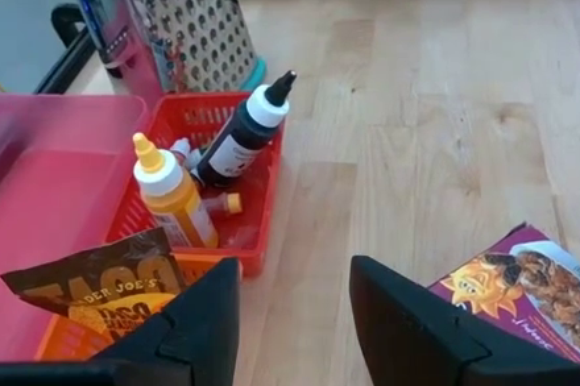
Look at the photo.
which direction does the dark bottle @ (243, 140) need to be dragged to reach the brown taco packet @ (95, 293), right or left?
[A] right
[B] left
B
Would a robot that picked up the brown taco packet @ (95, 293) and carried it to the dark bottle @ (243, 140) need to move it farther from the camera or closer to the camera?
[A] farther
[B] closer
A
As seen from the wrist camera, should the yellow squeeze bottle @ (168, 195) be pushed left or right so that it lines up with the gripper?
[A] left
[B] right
B
